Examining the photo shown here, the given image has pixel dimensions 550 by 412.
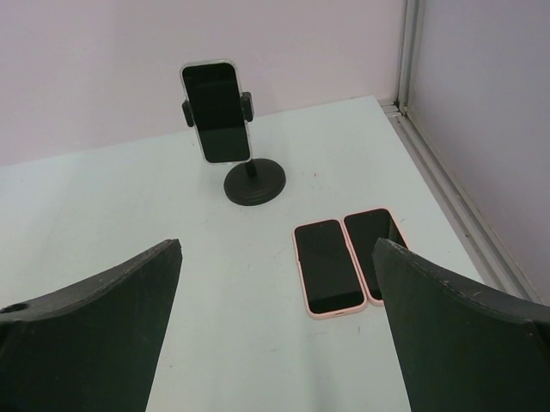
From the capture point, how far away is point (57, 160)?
0.773 meters

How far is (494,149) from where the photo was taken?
1.583 ft

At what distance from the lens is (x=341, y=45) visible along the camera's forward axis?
2.182ft

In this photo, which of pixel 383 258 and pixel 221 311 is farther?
pixel 221 311

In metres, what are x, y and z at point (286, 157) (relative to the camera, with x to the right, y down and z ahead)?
(0.015, -0.097, 0.640)

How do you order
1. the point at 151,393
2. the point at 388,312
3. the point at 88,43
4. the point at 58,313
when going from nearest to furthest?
1. the point at 58,313
2. the point at 388,312
3. the point at 151,393
4. the point at 88,43

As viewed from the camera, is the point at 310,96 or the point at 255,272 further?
the point at 310,96

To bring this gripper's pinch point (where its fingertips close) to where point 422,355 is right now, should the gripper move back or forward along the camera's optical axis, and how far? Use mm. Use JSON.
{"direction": "back", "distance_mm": 48}

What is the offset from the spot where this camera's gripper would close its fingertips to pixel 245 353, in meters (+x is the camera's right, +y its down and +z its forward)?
(-0.039, 0.156, 0.249)

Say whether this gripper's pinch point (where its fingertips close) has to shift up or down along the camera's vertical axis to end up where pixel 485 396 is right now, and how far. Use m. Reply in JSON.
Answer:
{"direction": "down", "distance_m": 0.024}

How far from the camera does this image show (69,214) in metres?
0.633

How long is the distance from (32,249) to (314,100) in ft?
2.045

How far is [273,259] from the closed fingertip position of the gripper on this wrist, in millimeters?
340

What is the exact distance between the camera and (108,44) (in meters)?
0.634

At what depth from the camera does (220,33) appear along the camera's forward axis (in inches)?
24.97

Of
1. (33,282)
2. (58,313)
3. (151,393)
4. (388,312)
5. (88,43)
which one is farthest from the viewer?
(88,43)

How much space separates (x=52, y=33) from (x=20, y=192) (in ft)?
1.100

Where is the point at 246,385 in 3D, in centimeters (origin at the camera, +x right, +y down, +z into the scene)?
(-3.7, 19.8, 37.3)

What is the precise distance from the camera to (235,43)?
25.55 inches

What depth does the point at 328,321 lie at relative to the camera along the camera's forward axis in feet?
1.340

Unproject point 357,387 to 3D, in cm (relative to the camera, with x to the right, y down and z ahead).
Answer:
(8.4, 19.0, 35.3)

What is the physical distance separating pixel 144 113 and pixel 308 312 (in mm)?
580

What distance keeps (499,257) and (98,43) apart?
77.4 cm

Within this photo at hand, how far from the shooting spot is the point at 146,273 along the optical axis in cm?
11.2

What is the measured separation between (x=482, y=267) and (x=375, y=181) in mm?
201

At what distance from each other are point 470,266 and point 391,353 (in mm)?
159

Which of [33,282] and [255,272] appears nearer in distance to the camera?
[255,272]
